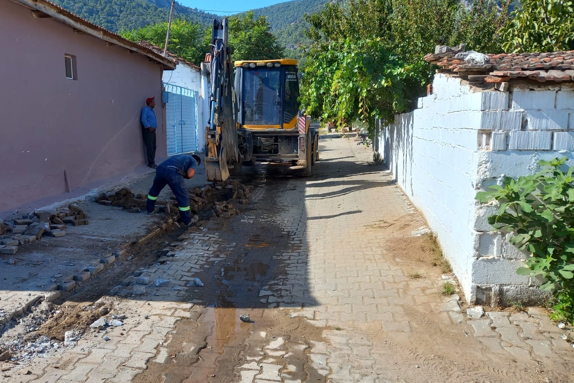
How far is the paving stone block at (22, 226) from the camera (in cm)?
683.6
